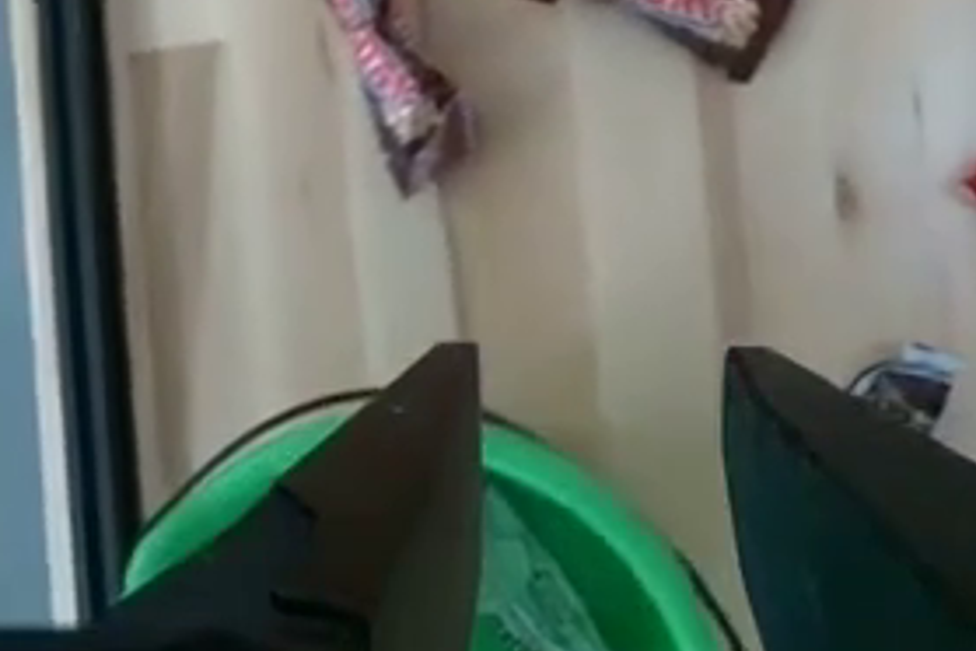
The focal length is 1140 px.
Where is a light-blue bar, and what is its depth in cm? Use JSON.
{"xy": [547, 628], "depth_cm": 38.7}
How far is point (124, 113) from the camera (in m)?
0.451
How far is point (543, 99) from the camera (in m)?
0.419
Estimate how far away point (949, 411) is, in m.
0.388
